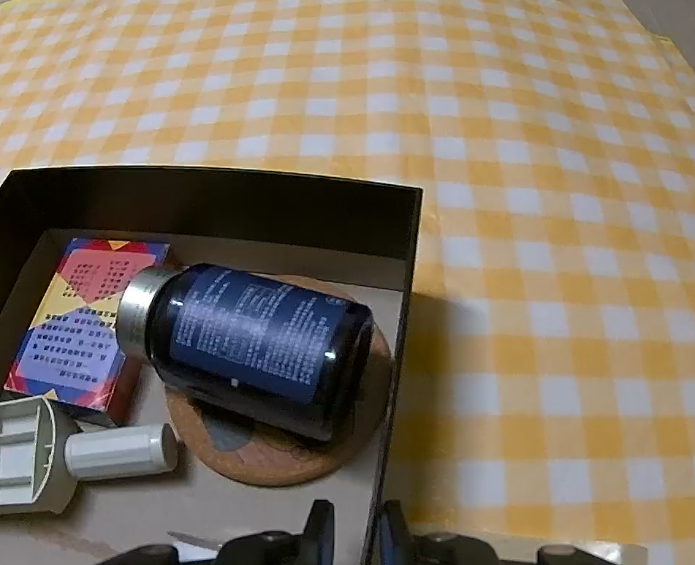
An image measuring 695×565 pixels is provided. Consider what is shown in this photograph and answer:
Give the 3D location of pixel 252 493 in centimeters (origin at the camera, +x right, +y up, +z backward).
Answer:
(-3.8, -8.3, -20.2)

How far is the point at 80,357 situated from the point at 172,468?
68mm

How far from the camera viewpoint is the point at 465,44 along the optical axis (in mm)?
383

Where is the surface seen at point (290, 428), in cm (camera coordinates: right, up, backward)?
(-2.1, -5.2, -18.9)

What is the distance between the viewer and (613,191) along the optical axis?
30.4cm

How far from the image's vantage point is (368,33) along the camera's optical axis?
1.288 feet

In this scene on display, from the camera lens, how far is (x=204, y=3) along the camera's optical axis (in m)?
0.45

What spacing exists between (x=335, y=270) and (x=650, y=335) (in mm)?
161

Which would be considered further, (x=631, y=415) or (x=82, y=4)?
(x=82, y=4)

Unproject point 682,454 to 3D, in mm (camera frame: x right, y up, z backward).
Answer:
(157, -73, -209)

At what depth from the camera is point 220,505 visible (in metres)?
0.20

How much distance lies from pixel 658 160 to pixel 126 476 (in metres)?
0.37

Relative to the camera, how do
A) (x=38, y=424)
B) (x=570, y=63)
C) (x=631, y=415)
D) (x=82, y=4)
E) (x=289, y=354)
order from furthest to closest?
(x=82, y=4)
(x=570, y=63)
(x=631, y=415)
(x=38, y=424)
(x=289, y=354)

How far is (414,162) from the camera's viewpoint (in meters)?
0.31

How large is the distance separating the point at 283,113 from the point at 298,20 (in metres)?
0.13

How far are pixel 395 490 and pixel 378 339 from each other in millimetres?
64

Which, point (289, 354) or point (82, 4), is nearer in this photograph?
point (289, 354)

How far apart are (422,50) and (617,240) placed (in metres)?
0.20

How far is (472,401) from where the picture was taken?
22.7 centimetres

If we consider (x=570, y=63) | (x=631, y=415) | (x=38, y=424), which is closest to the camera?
(x=38, y=424)

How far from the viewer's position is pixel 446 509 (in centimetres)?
20.0

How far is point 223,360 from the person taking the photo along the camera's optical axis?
0.18 metres

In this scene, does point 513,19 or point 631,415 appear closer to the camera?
point 631,415
